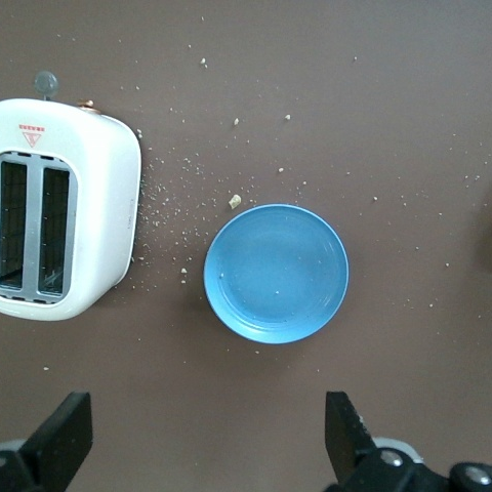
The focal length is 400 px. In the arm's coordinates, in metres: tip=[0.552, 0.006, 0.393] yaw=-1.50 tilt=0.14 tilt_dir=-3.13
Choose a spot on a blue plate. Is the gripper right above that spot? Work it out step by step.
Blue plate: at (276, 265)
Going straight down, the gripper lands at: (229, 231)
Offset right in the picture: about 0.064 m
Offset up in the picture: about -0.052 m
Picture right, in the arm's axes = (cos(yaw), sin(yaw)) = (cos(-1.50), sin(-1.50)) = (0.071, -0.997)
Picture up, in the arm's axes = (-sin(yaw), cos(yaw)) = (0.997, 0.071)
Move = offset right * picture right + offset up * picture up = 0.064 * (0.071, -0.997) + (-0.052) * (0.997, 0.071) = (-0.047, -0.068) m
Target = tip + move = (0.552, 0.006) + (-0.047, -0.068) = (0.505, -0.062) m
Length of the move = sqrt((-0.047)^2 + (-0.068)^2) = 0.083 m
Lined up (within 0.02 m)? 0.083 >= 0.02, so no
